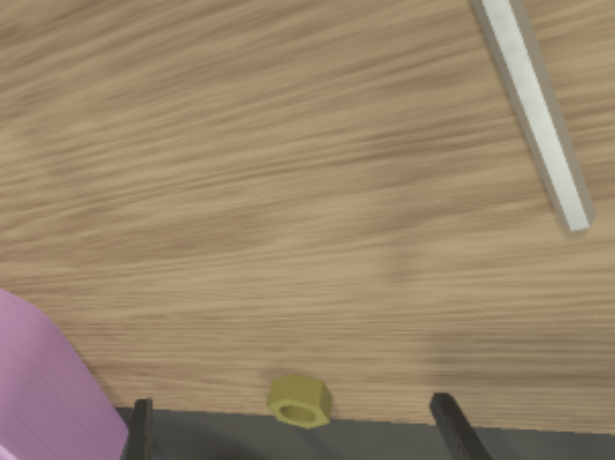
- Depth reading at the nut at pixel (302, 395)? Tell me briefly.
- 18.7 cm, roughly.
- how much further is pixel (86, 192) than pixel (326, 39) from the cam
Tell me briefly.
- 3.5 cm.
- What depth would a depth sensor at the camera report for pixel (424, 176)? Answer in a sentence.
- I'd estimate 12.3 cm.
- distance camera pixel (21, 64)
Answer in a sentence.
- Its depth is about 11.1 cm.
- Need depth of pixel (176, 23) from the camera. Tell me briefly.
- About 10.2 cm.
- please estimate depth for pixel (92, 31)
Tell me briefly.
- Around 10.4 cm.
